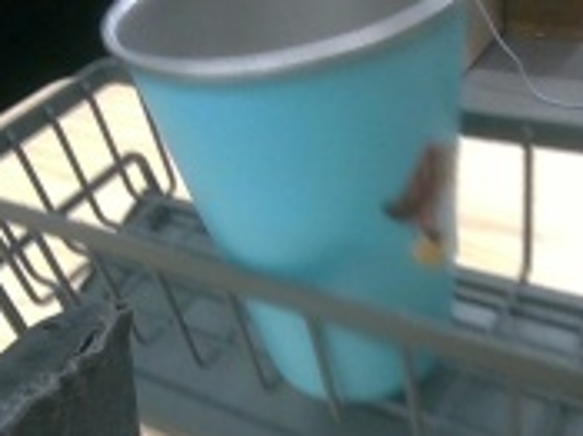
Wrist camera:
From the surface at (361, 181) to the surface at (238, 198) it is 29 mm.
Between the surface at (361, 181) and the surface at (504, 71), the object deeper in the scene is the surface at (504, 71).
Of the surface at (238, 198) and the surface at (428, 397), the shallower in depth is the surface at (238, 198).
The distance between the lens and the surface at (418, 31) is 145 mm.
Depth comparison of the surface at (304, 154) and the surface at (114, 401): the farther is the surface at (304, 154).
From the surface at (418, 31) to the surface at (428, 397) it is 134 mm.
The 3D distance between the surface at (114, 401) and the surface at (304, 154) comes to 79 mm.
